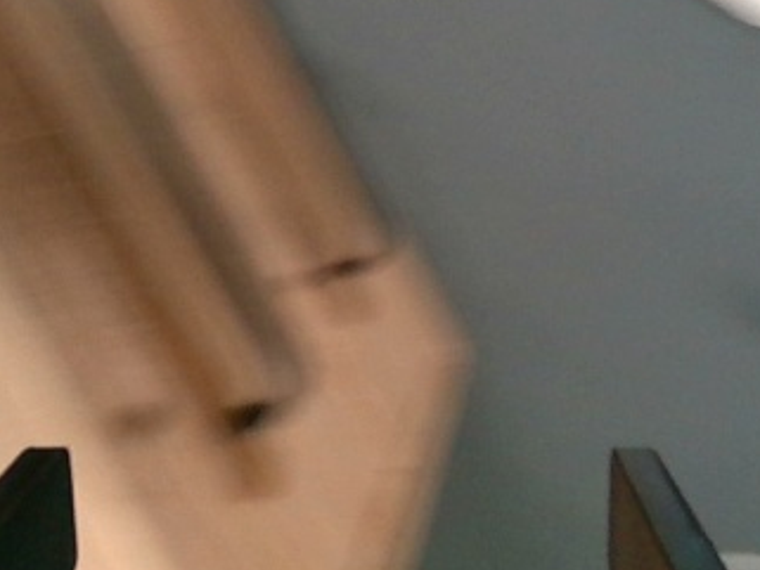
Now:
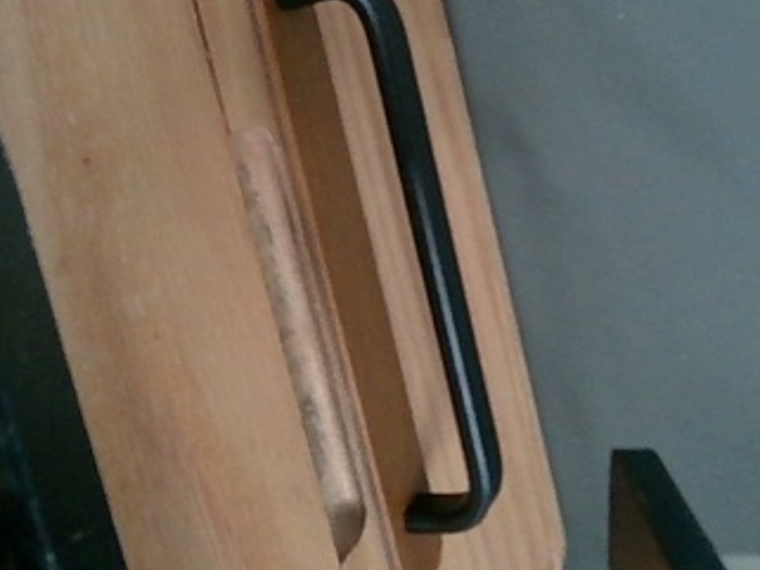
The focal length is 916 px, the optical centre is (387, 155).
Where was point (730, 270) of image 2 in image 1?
[513, 112]
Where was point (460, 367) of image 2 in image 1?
[352, 171]
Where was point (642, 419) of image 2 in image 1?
[491, 237]
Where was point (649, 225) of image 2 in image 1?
[454, 100]
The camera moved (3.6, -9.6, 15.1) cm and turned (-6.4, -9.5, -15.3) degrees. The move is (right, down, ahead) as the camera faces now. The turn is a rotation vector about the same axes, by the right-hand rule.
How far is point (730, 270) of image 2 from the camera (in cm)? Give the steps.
Match in image 1: (513, 112)
Lens distortion: small
With the camera's turn undone = (513, 112) rotated by (6.4, 9.5, 15.3) degrees = (695, 63)
Shift in y = 63 − 270 = -207 px
Pixels from centre = 63 − 155 = -92 px
Depth = (focal length × move down − pixels from centre × move ahead) ÷ shift = (916 × (-9.6) − (-92) × 15.1) ÷ (-207) = (-8793.6 − (-1389.2)) ÷ (-207) = -7404.4 ÷ (-207) = 35.8 cm
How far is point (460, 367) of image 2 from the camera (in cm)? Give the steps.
Match in image 1: (352, 171)
Lens distortion: small
With the camera's turn undone = (352, 171) rotated by (6.4, 9.5, 15.3) degrees = (514, 80)
Shift in y = 80 − 367 = -287 px
Pixels from centre = 80 − 155 = -75 px
Depth = (focal length × move down − pixels from centre × move ahead) ÷ shift = (916 × (-9.6) − (-75) × 15.1) ÷ (-287) = (-8793.6 − (-1132.5)) ÷ (-287) = -7661.1 ÷ (-287) = 26.7 cm
